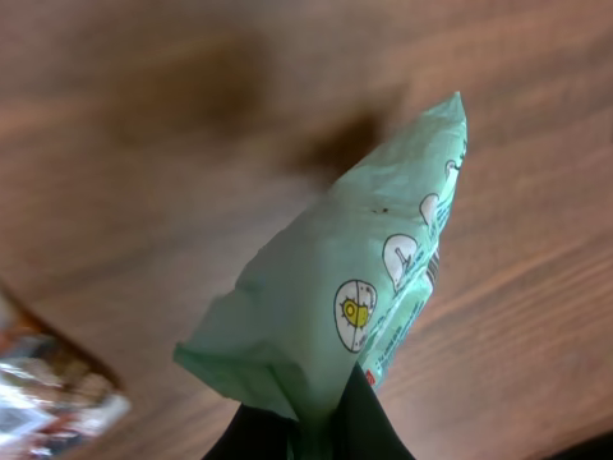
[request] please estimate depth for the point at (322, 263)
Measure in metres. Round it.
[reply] 0.08 metres
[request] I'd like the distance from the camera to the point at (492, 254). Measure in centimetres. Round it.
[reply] 23 centimetres
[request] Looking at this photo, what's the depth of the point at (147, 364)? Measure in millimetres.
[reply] 215 millimetres
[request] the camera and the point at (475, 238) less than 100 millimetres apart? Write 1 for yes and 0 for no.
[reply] 0
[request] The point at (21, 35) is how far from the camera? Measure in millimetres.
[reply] 142 millimetres
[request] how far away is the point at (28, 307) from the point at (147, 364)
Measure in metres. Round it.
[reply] 0.06 metres
